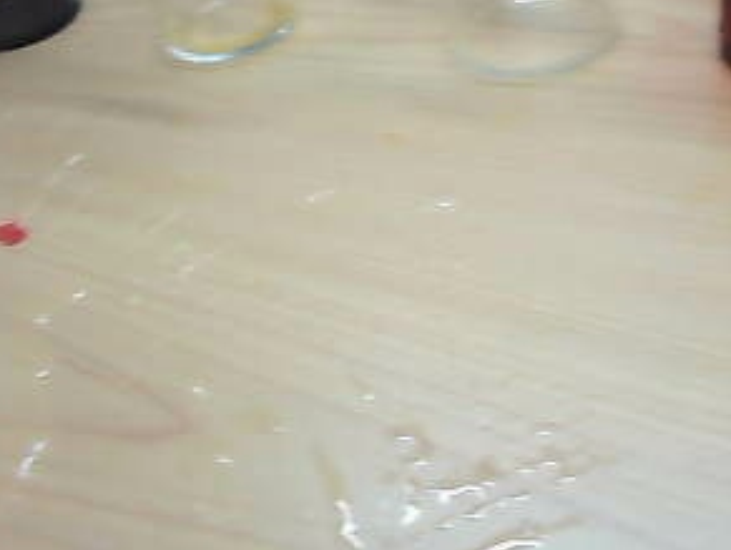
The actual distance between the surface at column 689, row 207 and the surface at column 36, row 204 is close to 20.0 centimetres.
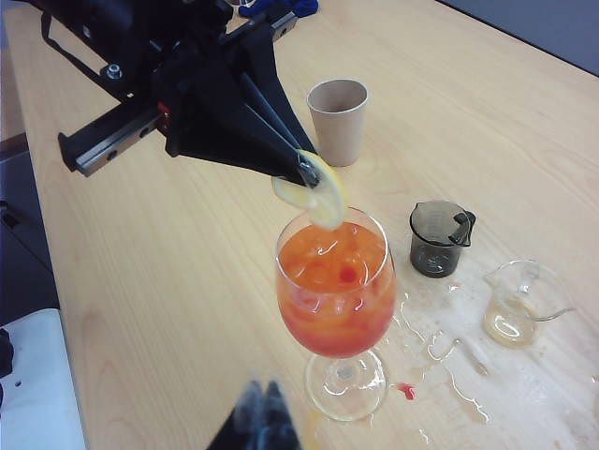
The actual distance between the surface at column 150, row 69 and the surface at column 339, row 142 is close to 35.4 centimetres.
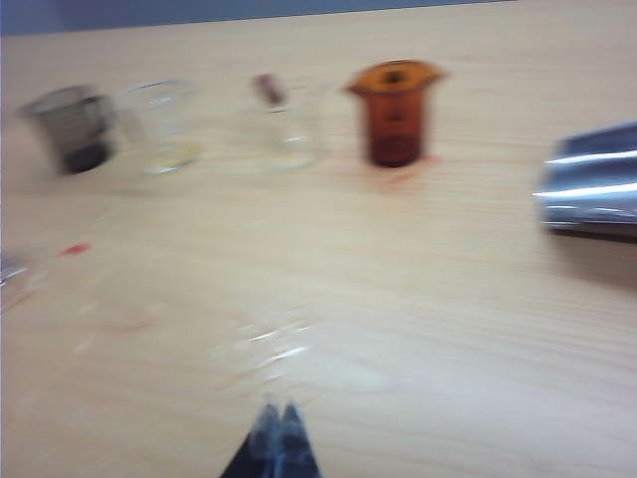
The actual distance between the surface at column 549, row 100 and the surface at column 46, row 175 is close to 46.5 centimetres.
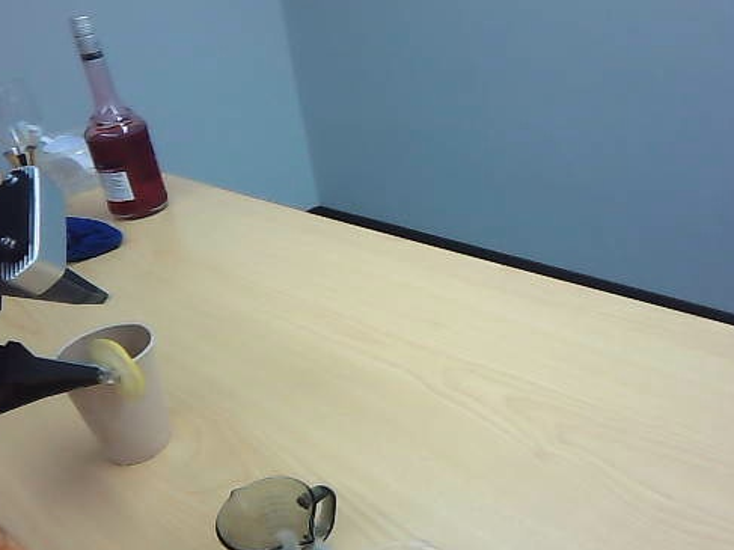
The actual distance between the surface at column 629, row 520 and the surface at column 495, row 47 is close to 141.1 centimetres.
